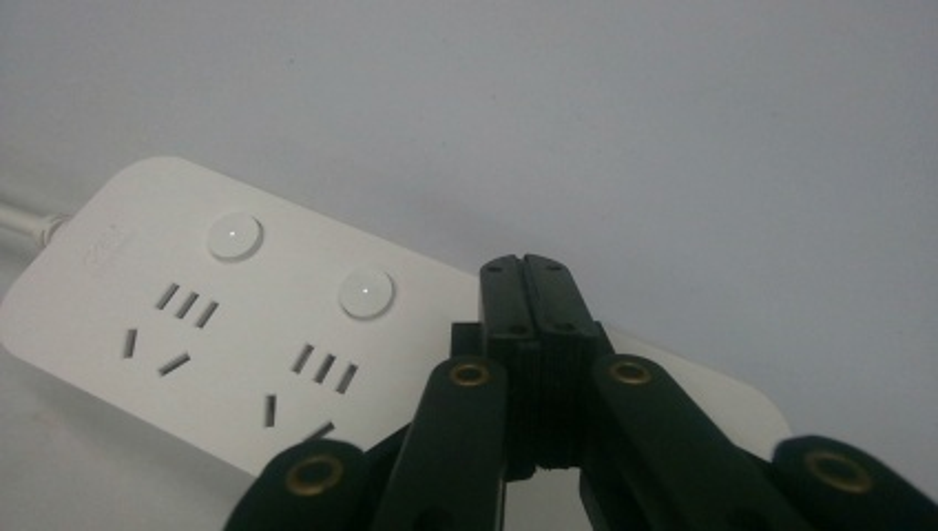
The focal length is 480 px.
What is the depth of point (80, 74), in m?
0.198
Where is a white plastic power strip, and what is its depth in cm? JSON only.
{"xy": [240, 317], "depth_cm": 12.4}
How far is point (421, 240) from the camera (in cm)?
17.0
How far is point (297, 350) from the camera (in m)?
0.121
